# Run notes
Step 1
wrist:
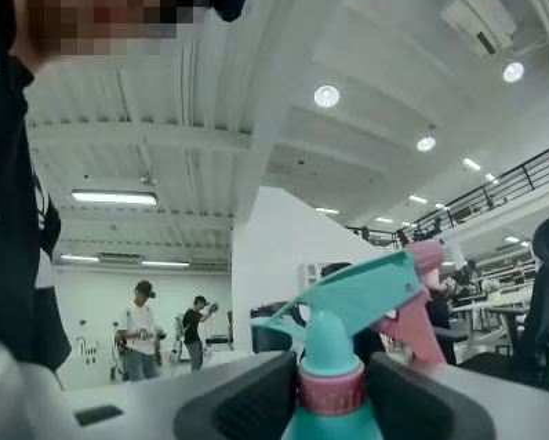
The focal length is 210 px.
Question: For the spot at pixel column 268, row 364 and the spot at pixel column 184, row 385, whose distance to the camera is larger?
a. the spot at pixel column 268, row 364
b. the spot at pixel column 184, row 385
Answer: a

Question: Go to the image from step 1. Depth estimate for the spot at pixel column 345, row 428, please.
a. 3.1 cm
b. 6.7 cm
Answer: b

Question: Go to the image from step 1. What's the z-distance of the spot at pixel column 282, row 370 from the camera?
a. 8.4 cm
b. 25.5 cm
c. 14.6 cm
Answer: a

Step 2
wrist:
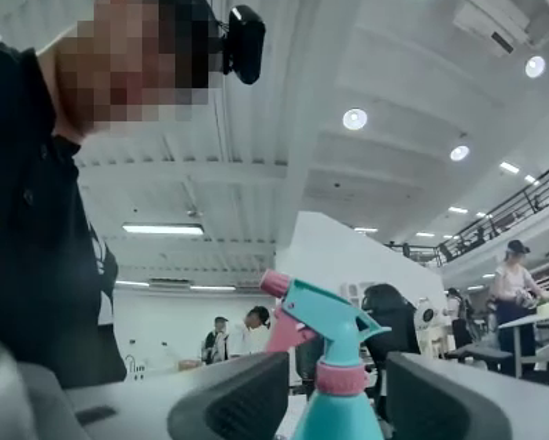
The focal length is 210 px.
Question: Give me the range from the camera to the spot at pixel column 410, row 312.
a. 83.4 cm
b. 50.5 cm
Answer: a

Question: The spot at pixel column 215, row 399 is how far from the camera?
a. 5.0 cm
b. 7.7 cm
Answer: a

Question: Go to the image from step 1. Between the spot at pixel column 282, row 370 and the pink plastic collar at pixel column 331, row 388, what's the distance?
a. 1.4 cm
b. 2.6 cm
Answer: b

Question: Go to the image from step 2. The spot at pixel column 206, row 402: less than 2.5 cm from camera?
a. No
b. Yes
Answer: a

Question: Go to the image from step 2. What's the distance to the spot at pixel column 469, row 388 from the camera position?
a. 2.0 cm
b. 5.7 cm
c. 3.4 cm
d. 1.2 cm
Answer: c

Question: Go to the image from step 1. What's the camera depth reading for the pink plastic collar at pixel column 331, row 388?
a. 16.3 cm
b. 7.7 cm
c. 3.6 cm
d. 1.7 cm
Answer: b

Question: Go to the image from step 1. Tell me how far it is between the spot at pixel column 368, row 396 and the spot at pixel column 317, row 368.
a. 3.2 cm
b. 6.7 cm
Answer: a

